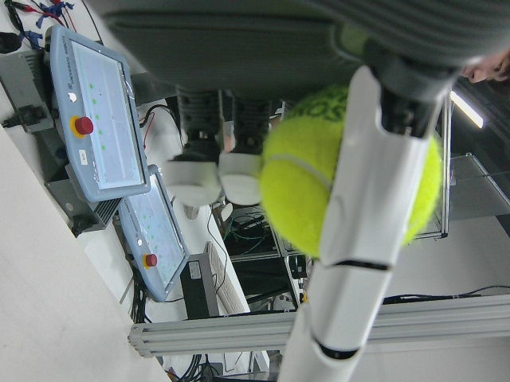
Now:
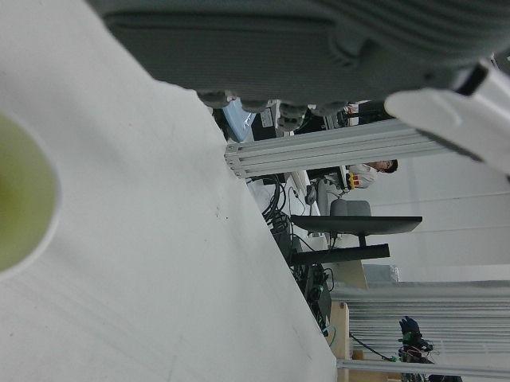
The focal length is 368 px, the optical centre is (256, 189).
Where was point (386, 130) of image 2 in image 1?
[277, 325]
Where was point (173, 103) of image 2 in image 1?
[67, 303]
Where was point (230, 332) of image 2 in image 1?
out of view
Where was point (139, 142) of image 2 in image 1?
[13, 361]
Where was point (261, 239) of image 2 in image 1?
out of view
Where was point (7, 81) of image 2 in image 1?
out of view
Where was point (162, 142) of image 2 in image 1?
[45, 351]
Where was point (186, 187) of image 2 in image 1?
out of view
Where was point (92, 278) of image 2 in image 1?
out of view
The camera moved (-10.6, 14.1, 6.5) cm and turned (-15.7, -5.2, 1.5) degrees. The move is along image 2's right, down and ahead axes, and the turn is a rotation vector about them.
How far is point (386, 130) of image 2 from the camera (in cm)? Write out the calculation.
Match in image 1: (277, 325)
Lens distortion: small
Corrected for the turn = (277, 325) rotated by (15.7, 5.2, -1.5) degrees = (311, 218)
Shift in y = 218 - 130 = 88 px
Pixels from centre = 218 - 189 = 29 px
Depth = (focal length * move down - pixels from centre * move ahead) / shift = (368 * 14.1 - 29 * 6.5) / 88 = (5188.8 - 188.5) / 88 = 5000.3 / 88 = 56.8 cm
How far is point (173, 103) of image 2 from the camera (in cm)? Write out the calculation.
Match in image 1: (67, 303)
Lens distortion: small
Corrected for the turn = (67, 303) rotated by (15.7, 5.2, -1.5) degrees = (116, 200)
Shift in y = 200 - 103 = 97 px
Pixels from centre = 200 - 189 = 11 px
Depth = (focal length * move down - pixels from centre * move ahead) / shift = (368 * 14.1 - 11 * 6.5) / 97 = (5188.8 - 71.5) / 97 = 5117.3 / 97 = 52.8 cm
